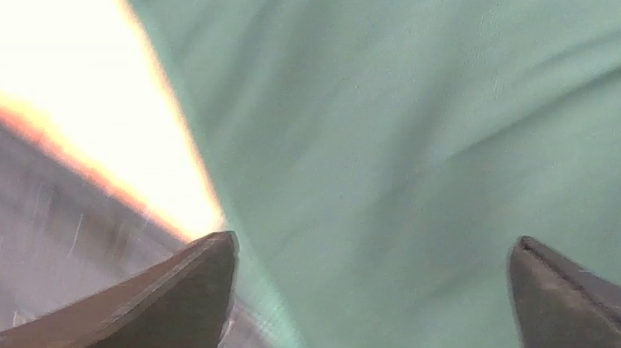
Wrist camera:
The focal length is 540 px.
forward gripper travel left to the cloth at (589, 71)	10.7 cm
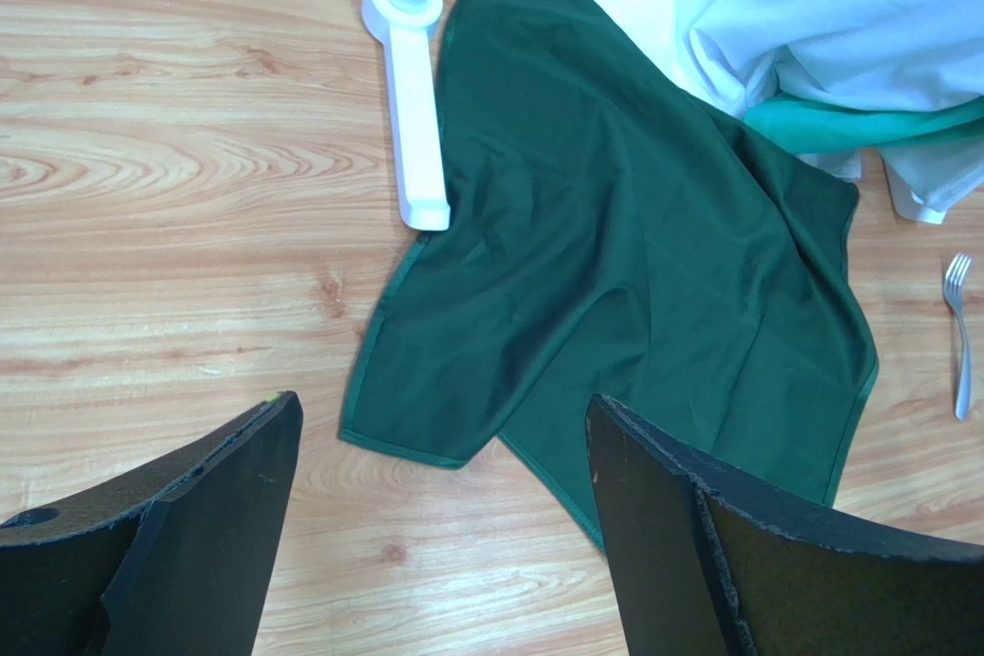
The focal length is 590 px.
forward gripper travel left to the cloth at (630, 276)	25.2 cm
